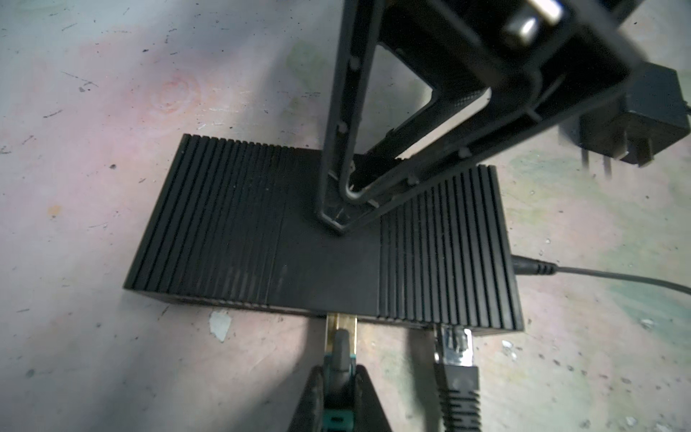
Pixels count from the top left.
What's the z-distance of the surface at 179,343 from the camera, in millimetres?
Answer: Close to 102 millimetres.
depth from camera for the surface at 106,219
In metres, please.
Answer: Roughly 0.122 metres from the viewpoint.
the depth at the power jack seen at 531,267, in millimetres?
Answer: The depth is 111 millimetres.
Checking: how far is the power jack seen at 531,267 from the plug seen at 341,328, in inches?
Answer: ~3.6 inches
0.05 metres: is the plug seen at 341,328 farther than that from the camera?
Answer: Yes
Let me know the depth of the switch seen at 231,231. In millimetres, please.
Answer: I'd estimate 100 millimetres.
